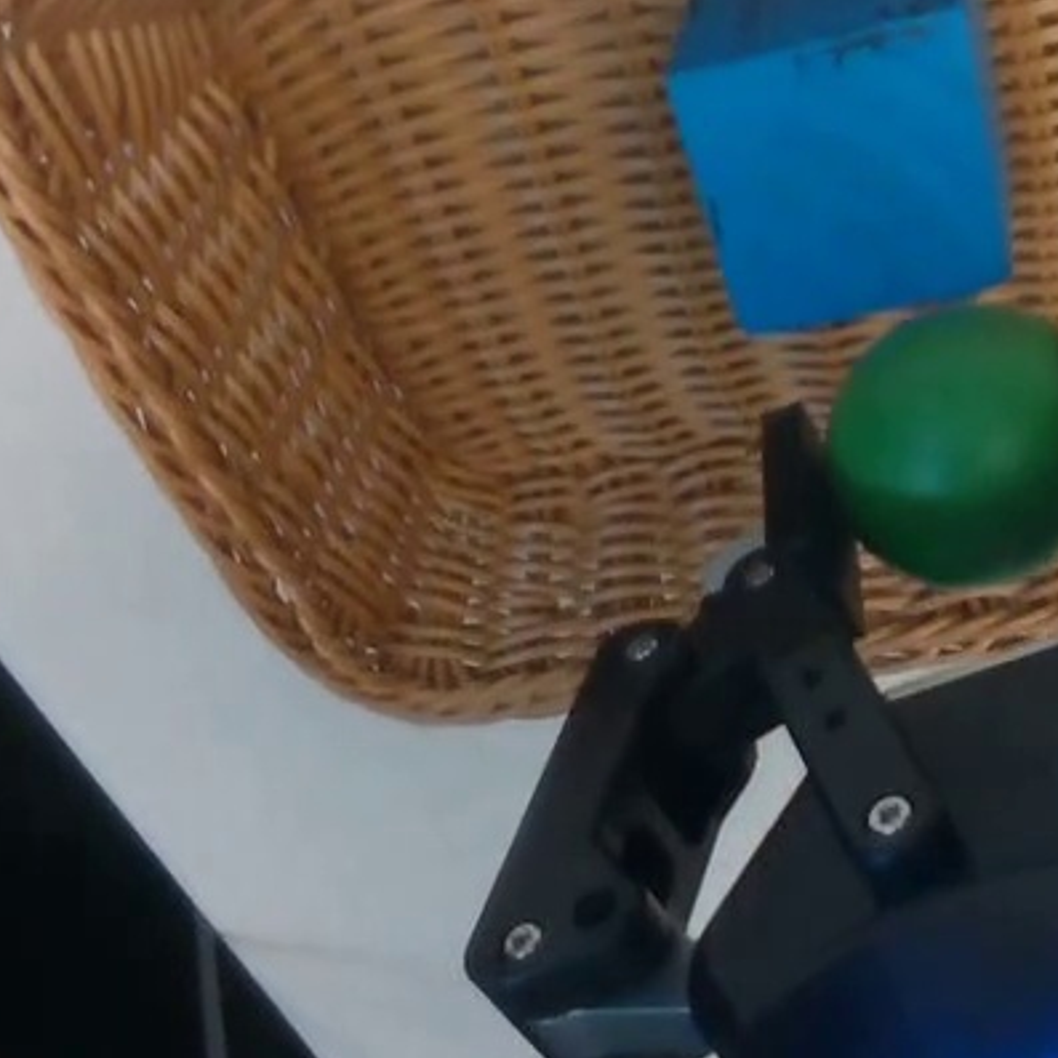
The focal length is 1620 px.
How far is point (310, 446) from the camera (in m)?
0.35
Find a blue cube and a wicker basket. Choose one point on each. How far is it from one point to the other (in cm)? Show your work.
Blue cube: at (835, 110), depth ≈ 26.0 cm
Wicker basket: at (361, 238), depth ≈ 34.6 cm
Offset in the image plane ≈ 9.7 cm
Depth offset = 34.6 − 26.0 = 8.6 cm
Straight-line distance = √(offset in the image plane² + depth offset²) = √(9.7² + 8.6²) = 13.0 cm
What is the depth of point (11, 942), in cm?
69.5
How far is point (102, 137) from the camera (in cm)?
29.6
